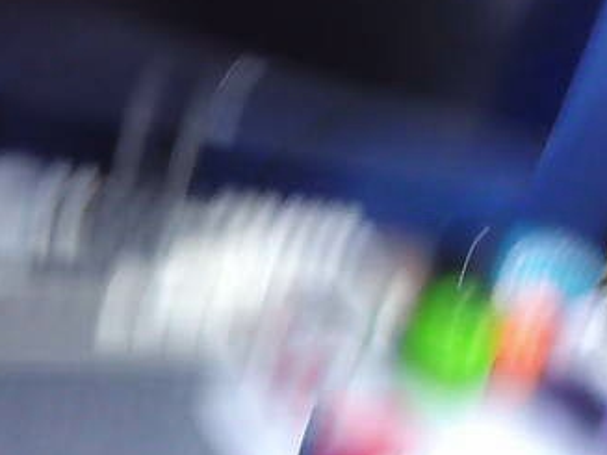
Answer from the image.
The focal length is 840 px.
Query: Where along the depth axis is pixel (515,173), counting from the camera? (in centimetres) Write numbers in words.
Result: seventy-three centimetres
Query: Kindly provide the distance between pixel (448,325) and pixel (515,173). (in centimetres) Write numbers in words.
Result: seventeen centimetres
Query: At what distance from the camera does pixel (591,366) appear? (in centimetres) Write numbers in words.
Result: sixty-seven centimetres
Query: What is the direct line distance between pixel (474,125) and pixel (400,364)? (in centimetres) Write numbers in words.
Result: twenty-one centimetres
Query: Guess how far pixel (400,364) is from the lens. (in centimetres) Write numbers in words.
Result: sixty-seven centimetres
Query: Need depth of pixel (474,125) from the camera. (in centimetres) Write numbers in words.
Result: seventy centimetres
